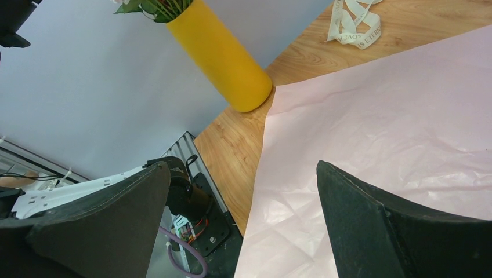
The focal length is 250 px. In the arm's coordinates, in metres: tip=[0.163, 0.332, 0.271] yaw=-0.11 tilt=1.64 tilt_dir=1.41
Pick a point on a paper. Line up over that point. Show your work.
Paper: at (388, 118)
Going straight down, the gripper lands at: (361, 274)
Gap right in the image ≈ 0.111 m
Gap up in the image ≈ 0.207 m
Image right, in the arm's axes = (cos(yaw), sin(yaw)) = (cos(-0.11), sin(-0.11)) = (0.994, -0.110)
Image up, in the arm's axes = (-sin(yaw), cos(yaw)) = (0.110, 0.994)
Move = gap right × image right + gap up × image up = 0.111 × (0.994, -0.110) + 0.207 × (0.110, 0.994) = (0.133, 0.194) m
New position = tip + move = (0.163, 0.332) + (0.133, 0.194) = (0.296, 0.526) m
Length of the move = √(0.133² + 0.194²) = 0.235 m
Lined up to begin with (within 0.02 m)? 0.235 ≥ 0.02, so no
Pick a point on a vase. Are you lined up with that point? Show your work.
Vase: at (239, 79)
Going straight down, the gripper lands at: (361, 274)
Gap right in the image ≈ -0.113 m
Gap up in the image ≈ 0.398 m
Image right, in the arm's axes = (cos(yaw), sin(yaw)) = (cos(-0.11), sin(-0.11)) = (0.994, -0.110)
Image up, in the arm's axes = (-sin(yaw), cos(yaw)) = (0.110, 0.994)
Move = gap right × image right + gap up × image up = -0.113 × (0.994, -0.110) + 0.398 × (0.110, 0.994) = (-0.069, 0.408) m
New position = tip + move = (0.163, 0.332) + (-0.069, 0.408) = (0.094, 0.740) m
Length of the move = √((-0.069)² + 0.408²) = 0.414 m
Lined up (within 0.02 m)? 0.414 ≥ 0.02, so no
